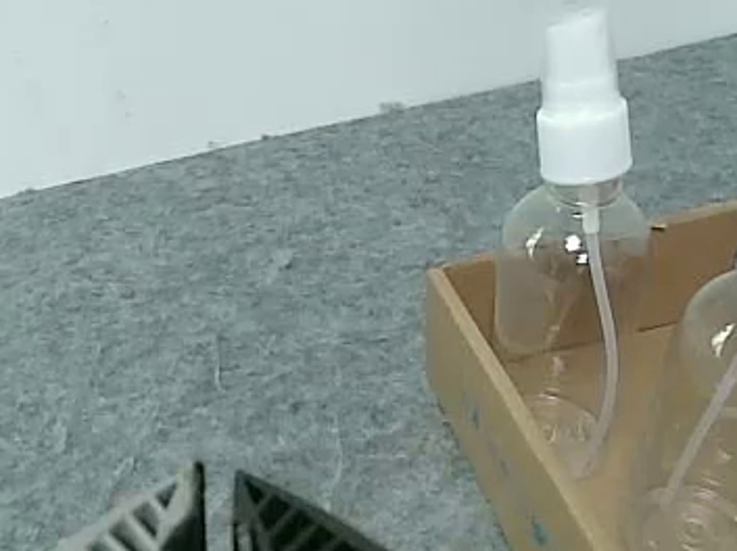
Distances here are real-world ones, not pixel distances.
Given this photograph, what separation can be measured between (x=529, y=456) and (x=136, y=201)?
10.49 inches

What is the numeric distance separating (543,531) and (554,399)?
6.8 centimetres

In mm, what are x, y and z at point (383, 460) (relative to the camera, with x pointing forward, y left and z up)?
(329, -5, -65)

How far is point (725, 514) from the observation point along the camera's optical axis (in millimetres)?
277

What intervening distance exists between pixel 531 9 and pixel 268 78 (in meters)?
0.14

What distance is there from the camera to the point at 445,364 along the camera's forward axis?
32.5 cm

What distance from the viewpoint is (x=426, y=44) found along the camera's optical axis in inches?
20.07

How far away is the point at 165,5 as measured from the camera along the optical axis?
454mm

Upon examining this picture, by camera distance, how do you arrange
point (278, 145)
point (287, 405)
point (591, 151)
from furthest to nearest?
1. point (278, 145)
2. point (287, 405)
3. point (591, 151)

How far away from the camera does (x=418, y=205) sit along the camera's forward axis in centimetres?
44.7

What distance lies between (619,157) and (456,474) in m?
0.13

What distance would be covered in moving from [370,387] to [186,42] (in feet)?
0.70

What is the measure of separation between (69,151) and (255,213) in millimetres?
113

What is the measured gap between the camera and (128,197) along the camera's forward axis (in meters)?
0.46

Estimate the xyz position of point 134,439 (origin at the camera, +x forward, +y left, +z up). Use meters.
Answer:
(0.340, 0.086, -0.060)

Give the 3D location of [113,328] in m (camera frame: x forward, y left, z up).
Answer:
(0.390, 0.107, -0.022)

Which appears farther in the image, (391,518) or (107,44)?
(107,44)

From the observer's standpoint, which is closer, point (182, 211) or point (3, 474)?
point (3, 474)

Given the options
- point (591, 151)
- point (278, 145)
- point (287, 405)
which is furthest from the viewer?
point (278, 145)

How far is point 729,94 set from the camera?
0.51 metres

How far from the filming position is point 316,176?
46.9 centimetres

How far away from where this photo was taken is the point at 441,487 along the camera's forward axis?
320 mm

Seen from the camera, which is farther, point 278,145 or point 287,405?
point 278,145
